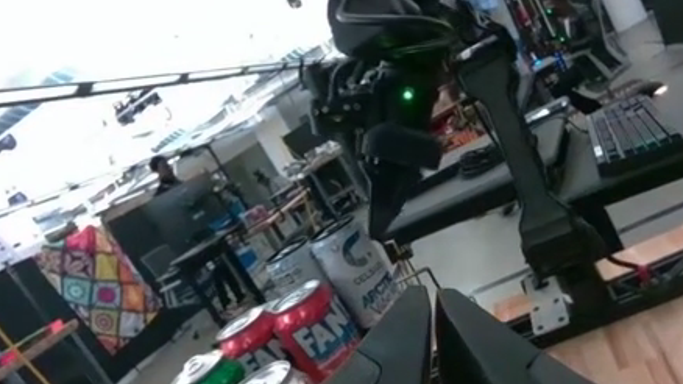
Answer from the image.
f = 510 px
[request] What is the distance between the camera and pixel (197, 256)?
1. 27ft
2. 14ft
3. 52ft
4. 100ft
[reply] 2. 14ft
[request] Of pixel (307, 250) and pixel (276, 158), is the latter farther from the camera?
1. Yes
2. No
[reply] 1. Yes
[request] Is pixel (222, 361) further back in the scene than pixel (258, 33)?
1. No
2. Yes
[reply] 1. No
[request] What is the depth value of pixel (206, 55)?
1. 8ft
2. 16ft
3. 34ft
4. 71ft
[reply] 2. 16ft
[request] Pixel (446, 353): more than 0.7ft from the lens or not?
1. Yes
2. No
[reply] 2. No
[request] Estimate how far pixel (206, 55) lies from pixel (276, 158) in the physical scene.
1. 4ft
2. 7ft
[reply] 1. 4ft
